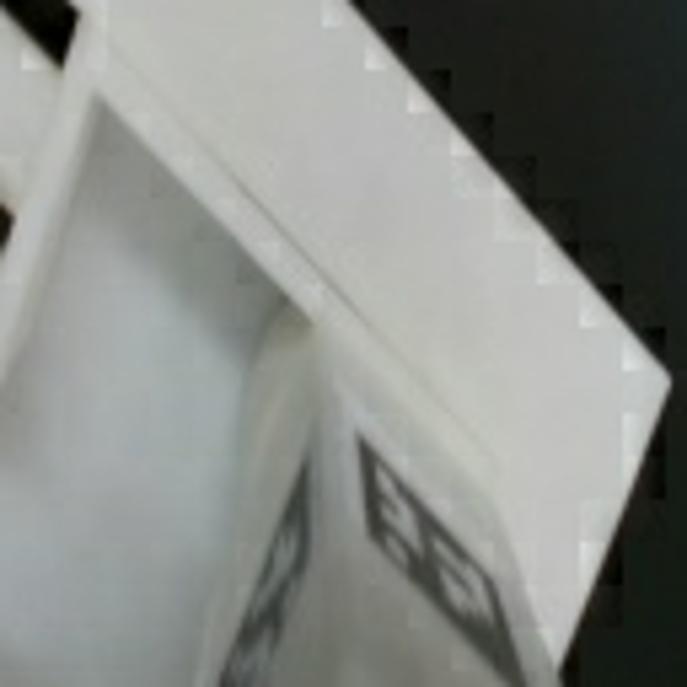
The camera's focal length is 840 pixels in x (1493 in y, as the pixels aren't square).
Q1. Calculate the distance from the spot at pixel 260,415 to the spot at pixel 238,448. Report lengths in cm. Answer in a sentence.
A1. Between the spot at pixel 260,415 and the spot at pixel 238,448, the distance is 1.7cm.

Q2. How far does the spot at pixel 630,249 lie from the point of view of this shot (cm)? Answer in a sentence.
A2. The estimated depth of the spot at pixel 630,249 from the camera is 15.9cm.

Q3. How far is the spot at pixel 260,415 from where the picture was taken (cm)? Answer in a sentence.
A3. The range from the camera to the spot at pixel 260,415 is 13.5cm.

Q4. Between the spot at pixel 110,313 and the spot at pixel 222,512, how far is it (cm)? Answer in a sentence.
A4. The 3D distance between the spot at pixel 222,512 and the spot at pixel 110,313 comes to 2.9cm.

Q5. Is it more than 30cm from the camera to the spot at pixel 238,448? True or false?
A5. false

Q6. I'd like the distance from the camera to the spot at pixel 539,485. Report lengths in cm. Answer in a sentence.
A6. Seen from the camera, the spot at pixel 539,485 lies at a depth of 13.4cm.

Q7. Where along the depth axis is the spot at pixel 222,512, counting from the camera (cm)? Answer in a sentence.
A7. The camera sees the spot at pixel 222,512 at a depth of 15.7cm.

